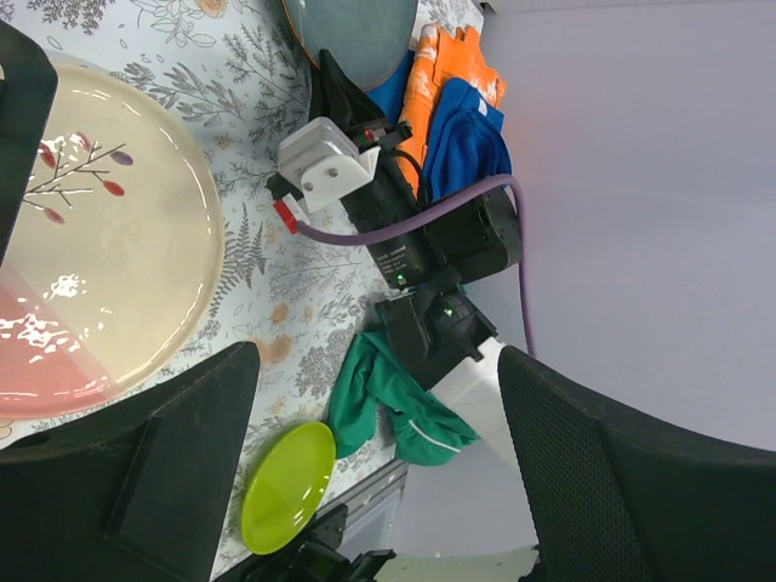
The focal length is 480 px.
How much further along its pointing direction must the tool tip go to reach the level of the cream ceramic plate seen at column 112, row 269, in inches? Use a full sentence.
The cream ceramic plate seen at column 112, row 269 lies ahead of the gripper tips, along the gripper axis, by 5.1 inches.
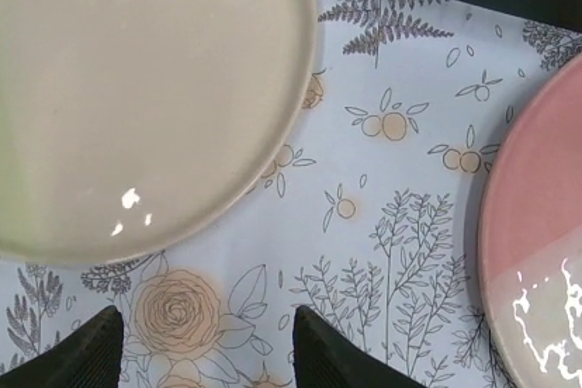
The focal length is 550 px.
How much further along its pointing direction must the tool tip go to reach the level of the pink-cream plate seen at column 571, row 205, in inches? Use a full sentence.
The pink-cream plate seen at column 571, row 205 lies ahead of the gripper tips, along the gripper axis, by 3.2 inches.
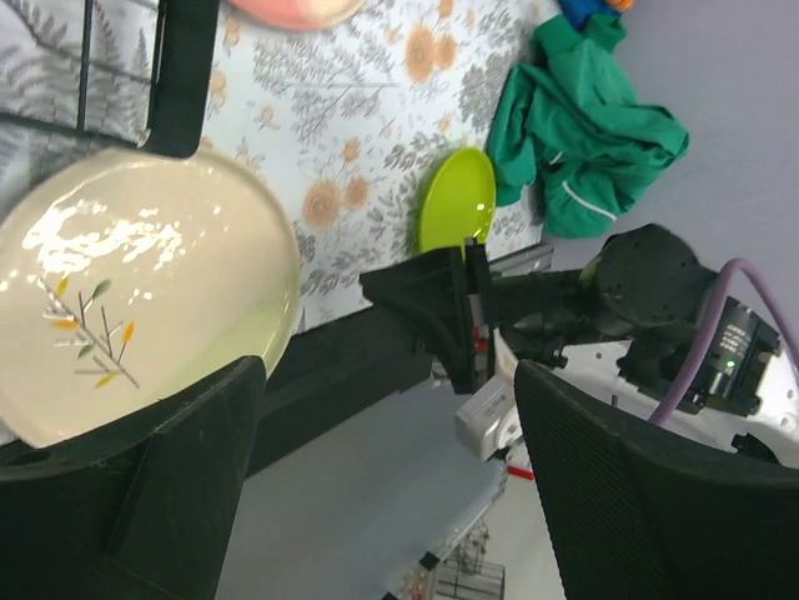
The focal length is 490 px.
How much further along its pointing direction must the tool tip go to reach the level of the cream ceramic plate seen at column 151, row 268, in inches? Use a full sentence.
The cream ceramic plate seen at column 151, row 268 lies ahead of the gripper tips, along the gripper axis, by 5.2 inches.
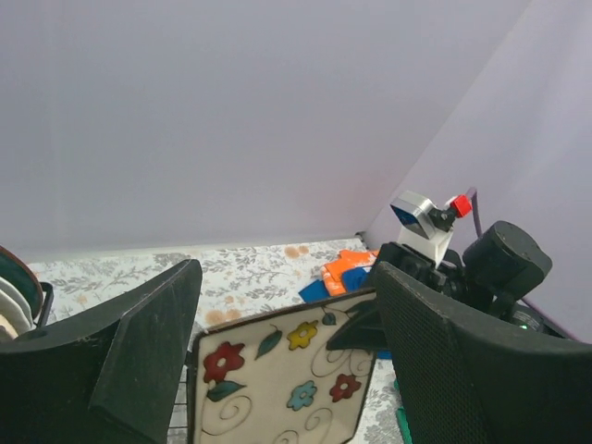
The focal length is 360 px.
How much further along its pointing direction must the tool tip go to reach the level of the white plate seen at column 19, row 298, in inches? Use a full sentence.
The white plate seen at column 19, row 298 lies ahead of the gripper tips, along the gripper axis, by 2.7 inches.
